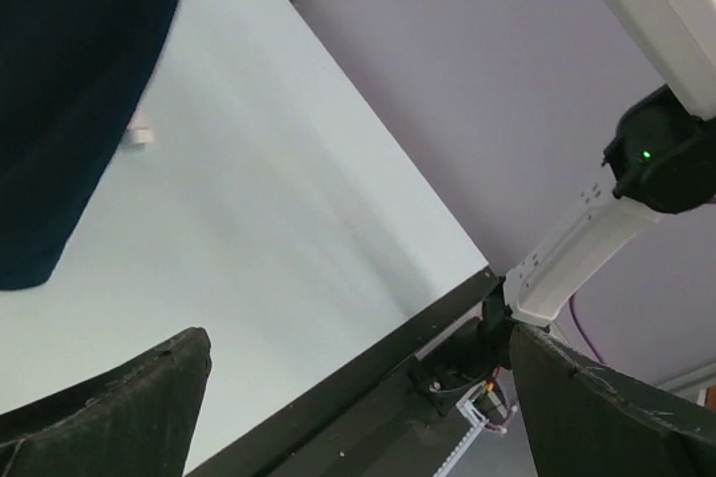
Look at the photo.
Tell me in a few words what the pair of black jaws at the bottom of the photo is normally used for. Gripping and picking up objects
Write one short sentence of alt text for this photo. A dark navy cloth lies on a white tabletop, with a white and black robot arm mounted at the table's edge.
Which way to the navy hem seen at x=28, y=112 from the tool tip, left or right? Confirmed: left.
Give me the depth of the navy hem seen at x=28, y=112. Measure in centimeters. 31.8cm or so.
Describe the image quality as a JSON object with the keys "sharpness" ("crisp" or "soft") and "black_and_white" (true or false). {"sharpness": "soft", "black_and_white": false}
